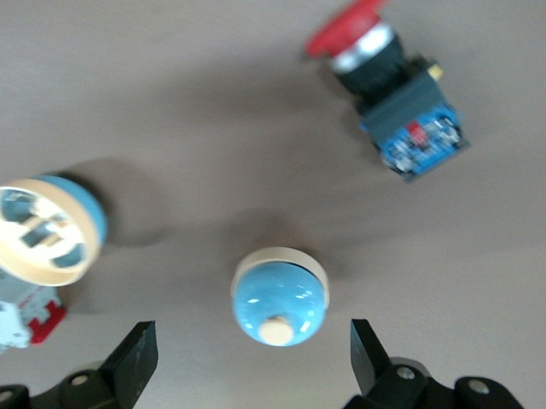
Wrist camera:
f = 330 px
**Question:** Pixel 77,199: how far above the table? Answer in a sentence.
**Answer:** Its height is 0.9 in.

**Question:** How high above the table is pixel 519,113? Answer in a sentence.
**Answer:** Its height is 0.0 in.

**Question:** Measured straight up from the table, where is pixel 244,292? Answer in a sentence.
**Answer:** It's 1.0 in up.

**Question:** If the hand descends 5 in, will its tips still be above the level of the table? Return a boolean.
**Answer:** false

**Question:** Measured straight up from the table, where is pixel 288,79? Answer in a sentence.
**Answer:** Its height is 0.0 in.

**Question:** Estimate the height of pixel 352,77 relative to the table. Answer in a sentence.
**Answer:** Its height is 1.0 in.

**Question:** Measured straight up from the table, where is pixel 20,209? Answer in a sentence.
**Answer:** Its height is 0.9 in.

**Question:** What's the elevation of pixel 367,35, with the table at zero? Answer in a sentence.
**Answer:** It's 1.2 in up.

